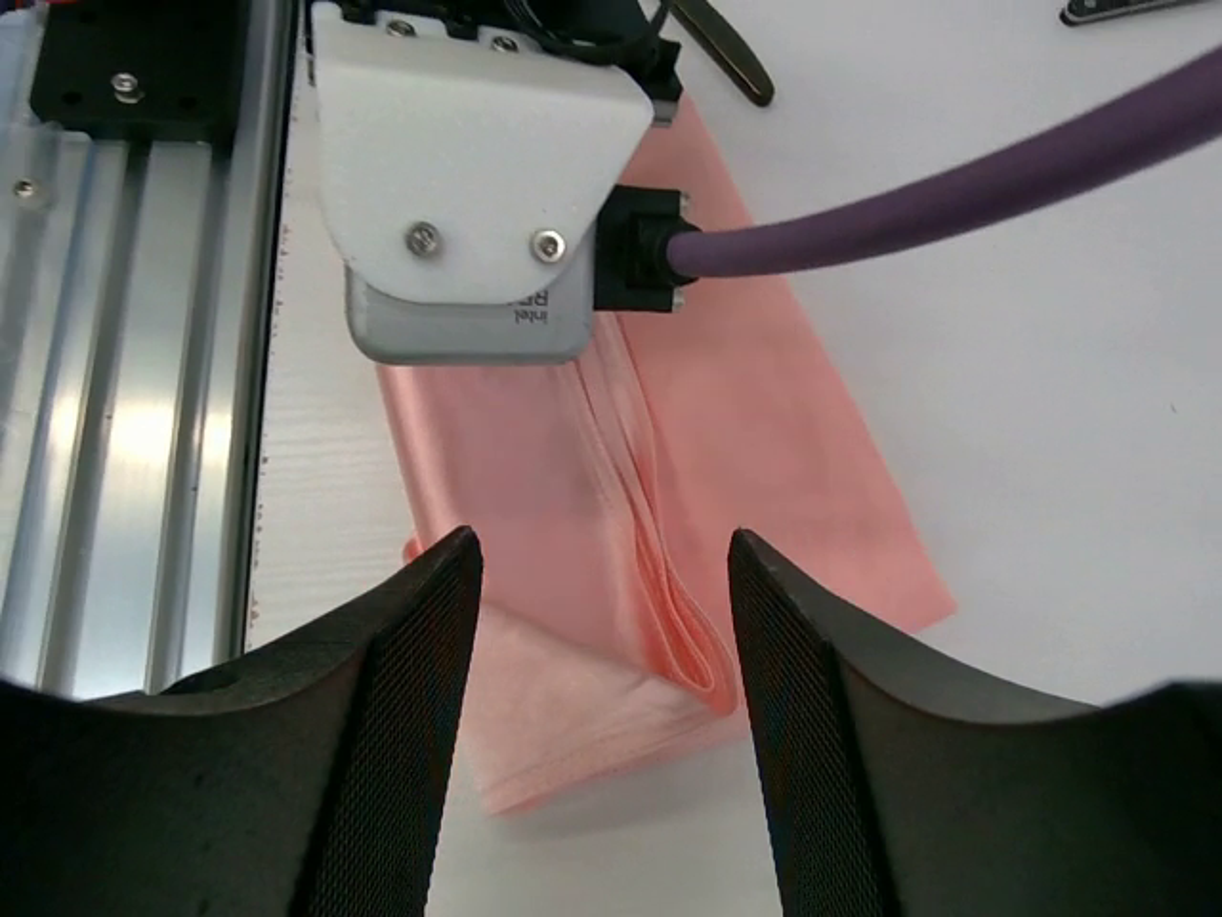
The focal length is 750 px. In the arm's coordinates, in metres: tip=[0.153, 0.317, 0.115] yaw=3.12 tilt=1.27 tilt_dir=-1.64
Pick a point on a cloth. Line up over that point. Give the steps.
Cloth: at (604, 472)
Spot straight below the gripper: (559, 630)
Offset right in the image: about 0.014 m
Offset up in the image: about 0.055 m
Image right, in the arm's axes = (cos(yaw), sin(yaw)) = (cos(3.12), sin(3.12)) = (-1.000, 0.022)
Image up, in the arm's axes = (-sin(yaw), cos(yaw)) = (-0.022, -1.000)
Move = offset right * image right + offset up * image up = 0.014 * (-1.000, 0.022) + 0.055 * (-0.022, -1.000) = (-0.015, -0.055) m
Target = tip + move = (0.153, 0.317) + (-0.015, -0.055) = (0.138, 0.262) m
Length of the move = sqrt((-0.015)^2 + (-0.055)^2) = 0.057 m
Lined up before the move (within 0.02 m)? 0.057 >= 0.02, so no
